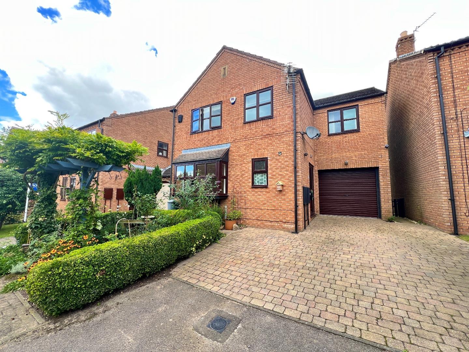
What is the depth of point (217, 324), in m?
2.654
